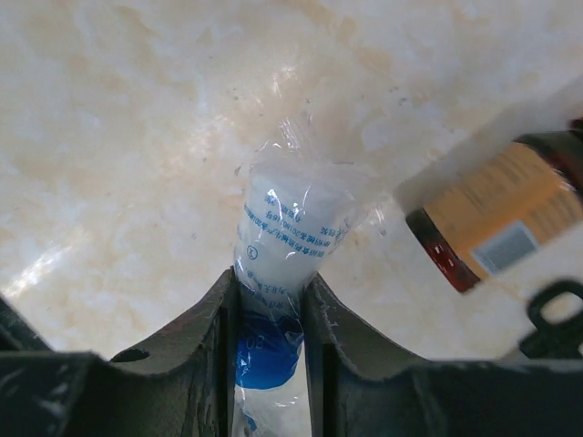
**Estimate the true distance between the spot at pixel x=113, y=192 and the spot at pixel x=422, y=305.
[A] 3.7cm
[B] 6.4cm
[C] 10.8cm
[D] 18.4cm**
[D]

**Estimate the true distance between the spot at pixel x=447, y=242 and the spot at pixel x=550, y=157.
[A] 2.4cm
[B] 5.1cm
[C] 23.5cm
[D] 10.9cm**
[B]

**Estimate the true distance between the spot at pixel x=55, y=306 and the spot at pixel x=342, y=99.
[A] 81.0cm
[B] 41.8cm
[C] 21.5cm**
[C]

